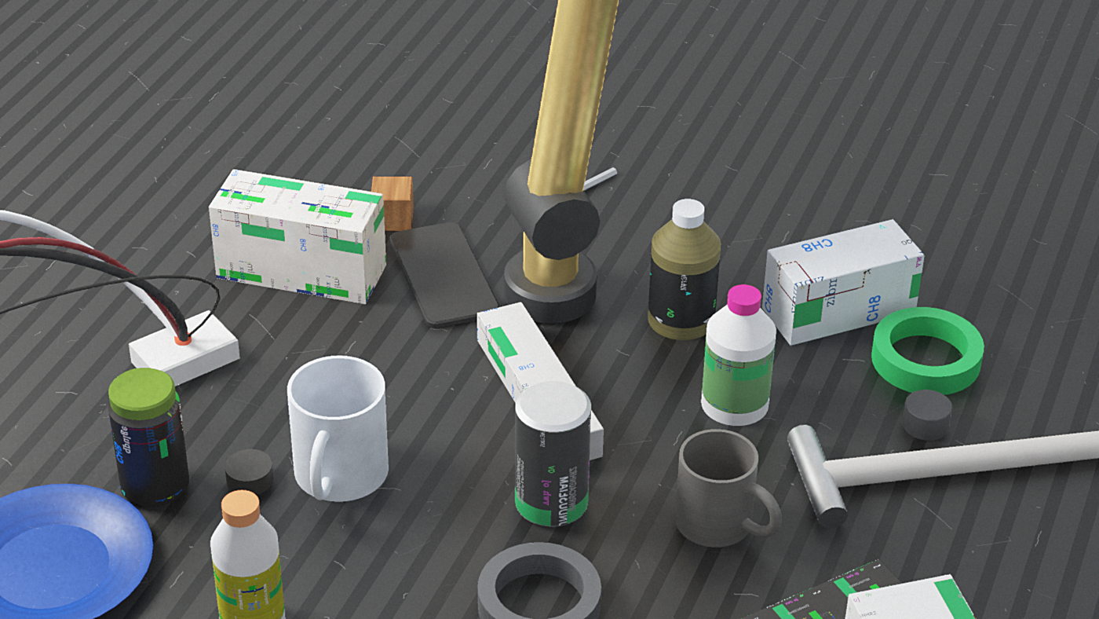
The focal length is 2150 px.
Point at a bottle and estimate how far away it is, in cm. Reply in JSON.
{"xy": [246, 562], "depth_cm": 174.5}
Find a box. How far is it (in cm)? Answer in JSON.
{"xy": [298, 236], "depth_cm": 213.1}
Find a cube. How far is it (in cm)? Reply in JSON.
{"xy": [396, 201], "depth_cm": 223.6}
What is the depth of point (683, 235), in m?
2.068
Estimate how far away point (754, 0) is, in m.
2.638
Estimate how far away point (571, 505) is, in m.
1.907
